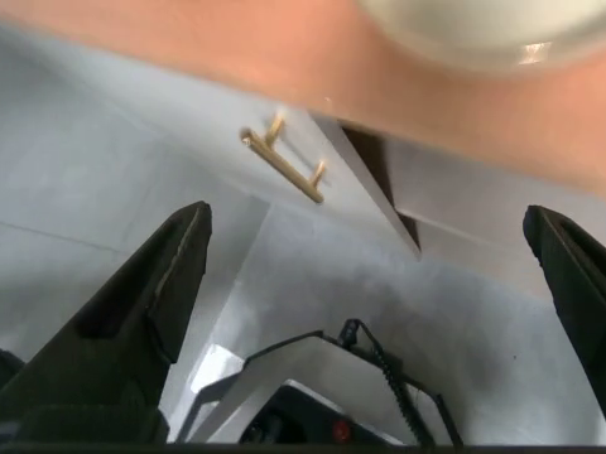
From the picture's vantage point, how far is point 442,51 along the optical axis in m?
0.198

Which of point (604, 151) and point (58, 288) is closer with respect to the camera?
point (604, 151)

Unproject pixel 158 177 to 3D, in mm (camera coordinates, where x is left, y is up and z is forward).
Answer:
(261, 91, 772)

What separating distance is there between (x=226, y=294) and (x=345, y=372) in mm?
445

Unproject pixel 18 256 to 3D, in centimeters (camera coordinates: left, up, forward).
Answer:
(43.0, -4.5, 65.7)

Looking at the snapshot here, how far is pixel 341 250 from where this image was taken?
984 mm

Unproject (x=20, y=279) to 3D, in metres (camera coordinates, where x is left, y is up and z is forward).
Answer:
(0.439, -0.082, 0.676)

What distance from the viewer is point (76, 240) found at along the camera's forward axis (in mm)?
713

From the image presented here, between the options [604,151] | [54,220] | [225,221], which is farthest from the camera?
[225,221]

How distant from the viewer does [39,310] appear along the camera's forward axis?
2.371 feet

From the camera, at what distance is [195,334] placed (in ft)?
3.520

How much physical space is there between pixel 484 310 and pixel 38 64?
87.6 centimetres

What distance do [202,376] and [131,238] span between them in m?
0.493

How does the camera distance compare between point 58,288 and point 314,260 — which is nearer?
point 58,288

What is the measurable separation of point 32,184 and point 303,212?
0.571 metres

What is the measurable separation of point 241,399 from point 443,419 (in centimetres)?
37.4

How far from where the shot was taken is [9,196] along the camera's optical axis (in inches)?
23.68

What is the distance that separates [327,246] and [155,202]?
40.4 cm

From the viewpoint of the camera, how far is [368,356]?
0.751 m

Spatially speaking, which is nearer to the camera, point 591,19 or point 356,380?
point 591,19

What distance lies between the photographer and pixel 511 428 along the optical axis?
77.5 centimetres

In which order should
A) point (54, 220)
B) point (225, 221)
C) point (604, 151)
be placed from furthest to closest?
point (225, 221), point (54, 220), point (604, 151)

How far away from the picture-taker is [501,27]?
0.183 meters
